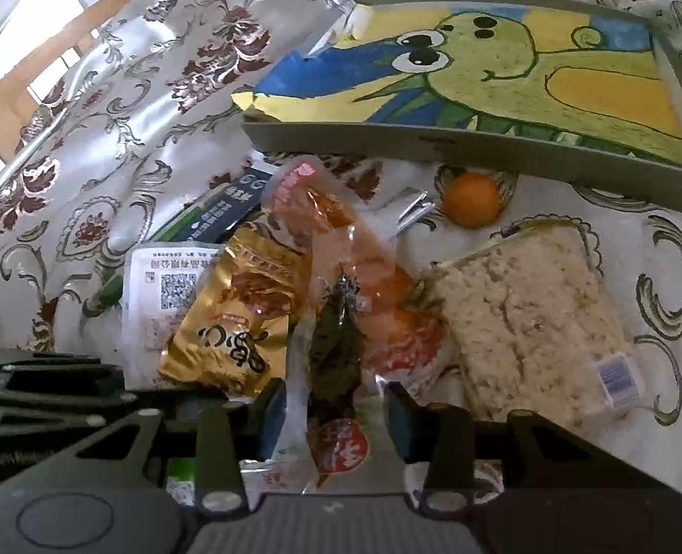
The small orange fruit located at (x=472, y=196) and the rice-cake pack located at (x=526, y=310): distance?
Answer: Around 0.085 m.
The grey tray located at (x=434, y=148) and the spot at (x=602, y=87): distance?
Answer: Around 0.174 m.
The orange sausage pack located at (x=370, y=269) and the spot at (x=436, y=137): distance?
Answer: Around 0.105 m.
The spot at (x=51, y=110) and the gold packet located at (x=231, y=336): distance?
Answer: Around 0.565 m.
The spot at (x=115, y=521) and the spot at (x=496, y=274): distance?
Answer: Around 0.171 m.
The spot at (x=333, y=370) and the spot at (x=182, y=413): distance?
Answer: Around 0.074 m.
